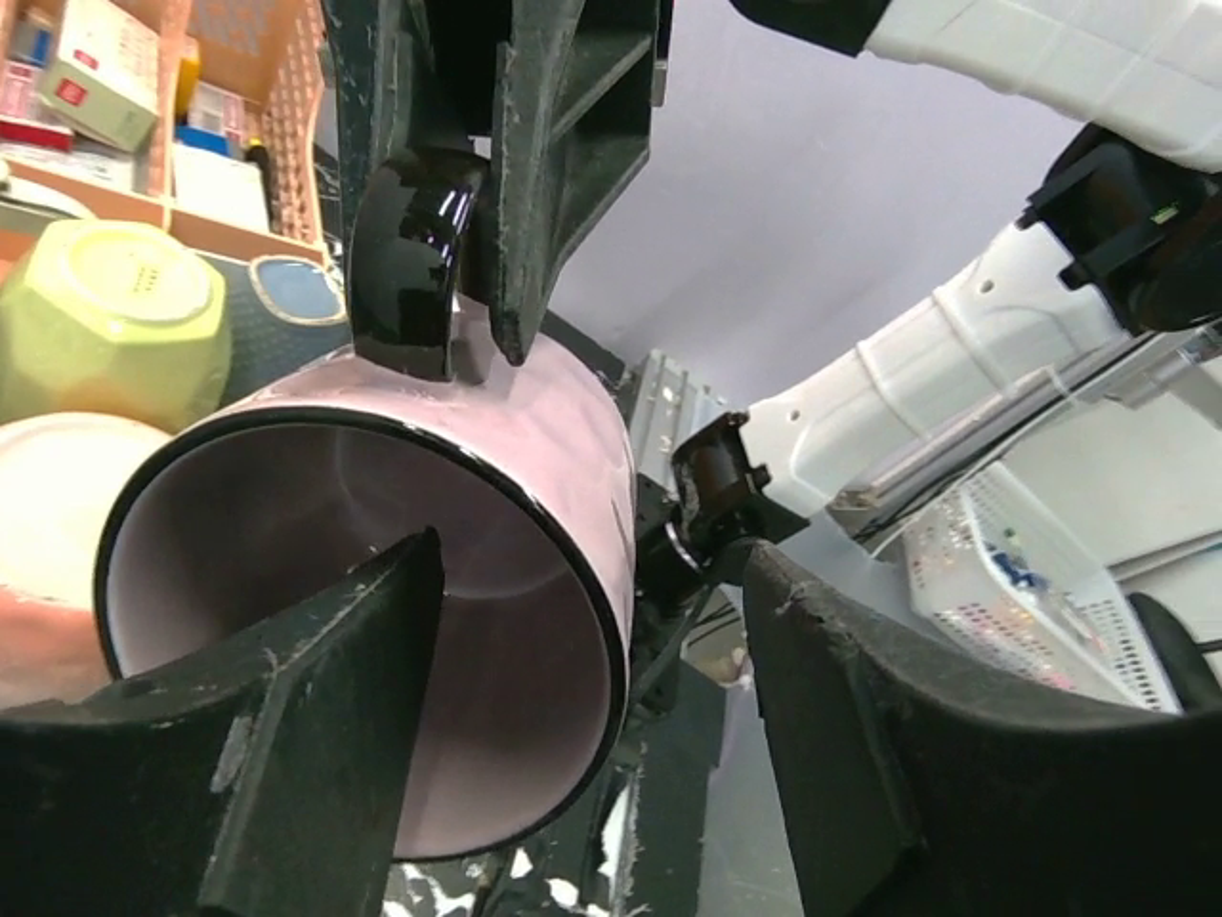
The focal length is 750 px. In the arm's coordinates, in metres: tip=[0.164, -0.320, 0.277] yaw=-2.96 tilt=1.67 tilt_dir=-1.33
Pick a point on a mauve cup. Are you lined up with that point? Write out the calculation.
Mauve cup: at (354, 453)
Spot straight below the gripper: (510, 629)
Offset right in the image ≈ -0.046 m
Offset up in the image ≈ 0.023 m
Image right, in the arm's axes = (cos(yaw), sin(yaw)) = (cos(-2.96), sin(-2.96)) = (-0.984, -0.181)
Image up, in the arm's axes = (-sin(yaw), cos(yaw)) = (0.181, -0.984)
Move = offset right × image right + offset up × image up = -0.046 × (-0.984, -0.181) + 0.023 × (0.181, -0.984) = (0.049, -0.014) m
New position = tip + move = (0.164, -0.320) + (0.049, -0.014) = (0.213, -0.334) m
Distance to move = √(0.049² + (-0.014)²) = 0.051 m
Lined up (within 0.02 m)? 0.051 ≥ 0.02, so no
